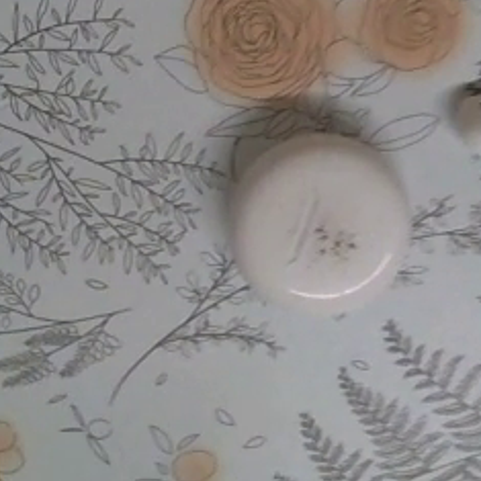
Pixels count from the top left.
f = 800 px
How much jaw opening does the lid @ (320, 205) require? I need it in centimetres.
4.6
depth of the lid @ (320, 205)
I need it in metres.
0.206
